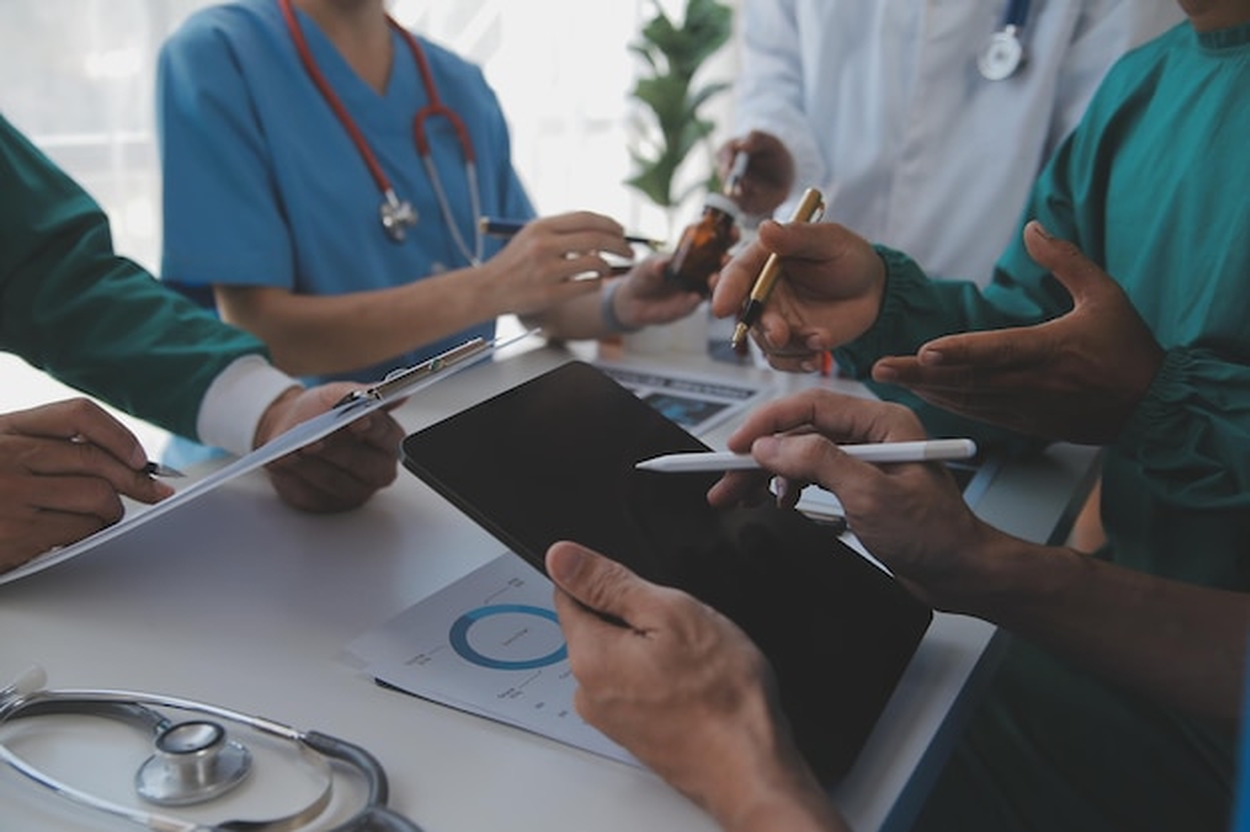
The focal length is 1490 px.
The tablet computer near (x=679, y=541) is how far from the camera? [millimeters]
738
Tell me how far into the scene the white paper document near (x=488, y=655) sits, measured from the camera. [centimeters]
74.4
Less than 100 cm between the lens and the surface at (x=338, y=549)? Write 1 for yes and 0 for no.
1
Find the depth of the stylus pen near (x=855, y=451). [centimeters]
73.3
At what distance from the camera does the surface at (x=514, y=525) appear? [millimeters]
702
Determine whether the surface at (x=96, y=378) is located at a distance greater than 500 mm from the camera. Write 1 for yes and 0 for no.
1
